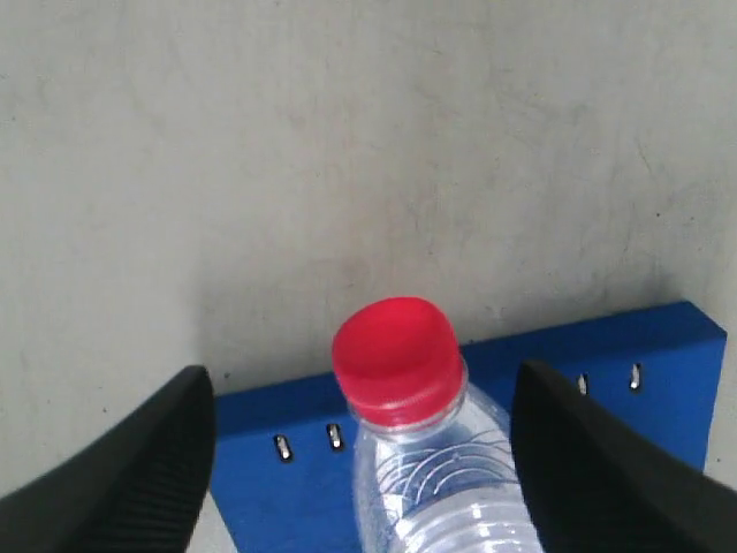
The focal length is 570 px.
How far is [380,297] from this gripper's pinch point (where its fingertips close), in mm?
90

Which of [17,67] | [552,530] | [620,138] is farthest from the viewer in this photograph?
[620,138]

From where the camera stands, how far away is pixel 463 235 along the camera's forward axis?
203mm

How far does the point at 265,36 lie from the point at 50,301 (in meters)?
0.116

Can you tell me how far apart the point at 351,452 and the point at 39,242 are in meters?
0.129

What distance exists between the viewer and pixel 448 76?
18.2cm

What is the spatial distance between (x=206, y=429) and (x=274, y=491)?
0.114 metres

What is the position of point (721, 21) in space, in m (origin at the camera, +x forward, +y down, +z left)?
(0.185, -0.075, -0.115)

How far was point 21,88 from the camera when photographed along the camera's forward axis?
0.562 feet

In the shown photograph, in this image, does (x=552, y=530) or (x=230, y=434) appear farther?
(x=230, y=434)

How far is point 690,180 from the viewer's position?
204 millimetres

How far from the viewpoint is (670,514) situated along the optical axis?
6.8 cm

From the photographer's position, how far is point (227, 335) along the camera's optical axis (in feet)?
0.685

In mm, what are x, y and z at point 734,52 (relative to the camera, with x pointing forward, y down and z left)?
(189, -66, -122)

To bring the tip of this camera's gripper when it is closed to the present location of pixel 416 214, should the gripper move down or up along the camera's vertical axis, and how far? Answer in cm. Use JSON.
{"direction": "up", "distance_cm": 4.5}

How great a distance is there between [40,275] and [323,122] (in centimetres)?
10.9

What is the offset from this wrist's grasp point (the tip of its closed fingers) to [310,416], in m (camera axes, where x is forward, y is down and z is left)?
(0.081, 0.026, 0.019)

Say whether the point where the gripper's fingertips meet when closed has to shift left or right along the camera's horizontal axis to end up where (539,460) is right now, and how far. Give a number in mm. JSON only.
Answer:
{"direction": "right", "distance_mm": 33}

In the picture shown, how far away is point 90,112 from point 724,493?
0.596 feet

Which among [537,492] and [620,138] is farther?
[620,138]

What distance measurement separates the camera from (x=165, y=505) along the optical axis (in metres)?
0.093

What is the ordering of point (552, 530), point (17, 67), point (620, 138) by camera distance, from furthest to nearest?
point (620, 138)
point (17, 67)
point (552, 530)

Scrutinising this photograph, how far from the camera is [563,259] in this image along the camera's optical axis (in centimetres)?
21.1

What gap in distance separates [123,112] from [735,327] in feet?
0.789

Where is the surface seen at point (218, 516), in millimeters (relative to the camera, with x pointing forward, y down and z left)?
(240, 111, 62)

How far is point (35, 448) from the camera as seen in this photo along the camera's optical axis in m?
0.219
